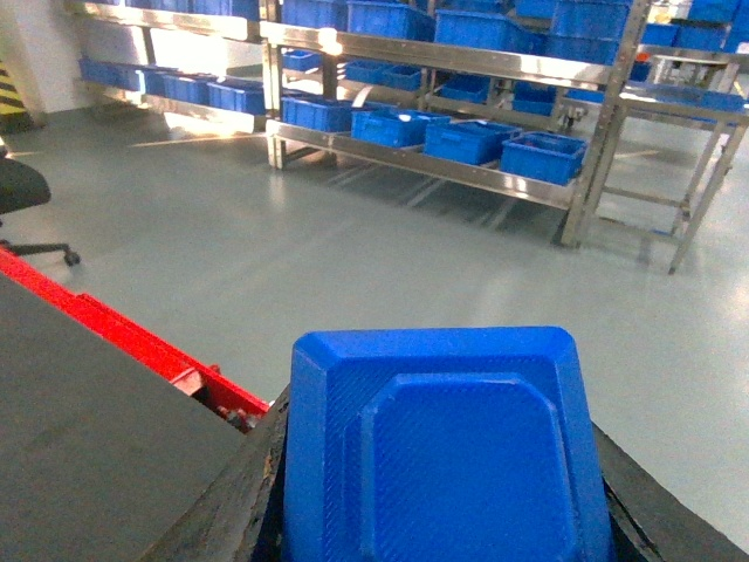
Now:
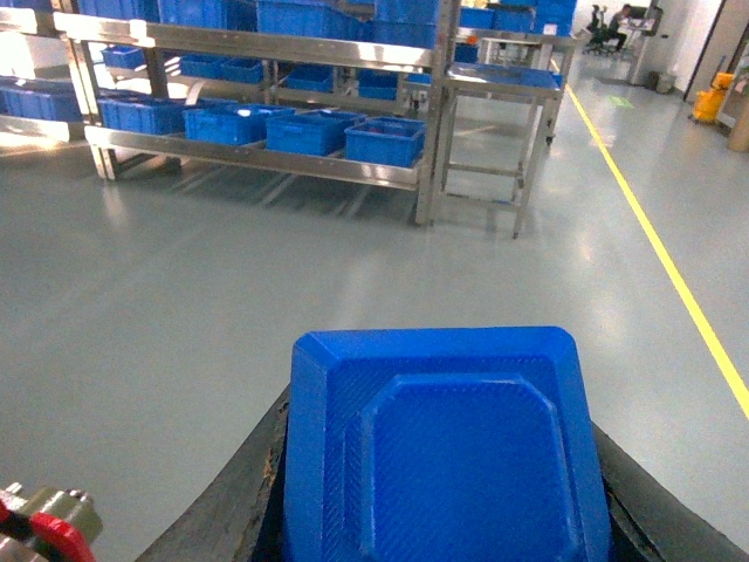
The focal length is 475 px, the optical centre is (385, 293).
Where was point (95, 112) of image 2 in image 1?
[276, 108]
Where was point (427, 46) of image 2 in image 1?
[605, 63]
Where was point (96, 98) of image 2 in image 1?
[280, 96]
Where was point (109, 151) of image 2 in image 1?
[281, 143]
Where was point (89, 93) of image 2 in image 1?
[275, 91]
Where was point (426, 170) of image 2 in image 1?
[582, 190]
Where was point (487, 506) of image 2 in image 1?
on the gripper
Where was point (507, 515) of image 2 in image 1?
on the gripper
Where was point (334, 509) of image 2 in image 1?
on the gripper
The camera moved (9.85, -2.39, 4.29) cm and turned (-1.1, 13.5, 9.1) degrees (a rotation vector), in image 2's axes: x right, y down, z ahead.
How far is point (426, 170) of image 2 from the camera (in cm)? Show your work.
Same point in image 1: (582, 190)
Lens distortion: small
Corrected for the turn = (582, 190) rotated by (1.1, -13.5, -9.1) degrees = (444, 167)
Disparity in x = 444 − 426 = 18 px
Pixels from centre = 444 − 385 = 59 px
Depth = (focal length × move right − pixels from centre × move ahead) ÷ disparity = (475 × 9.85 − 59 × 4.29) ÷ 18 = (4678.75 − 253.11) ÷ 18 = 4425.64 ÷ 18 = 245.9 cm
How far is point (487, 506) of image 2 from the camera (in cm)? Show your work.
Same point in image 1: it moves with the camera, so can't triangulate
Estimated depth ≈ 6.4 cm
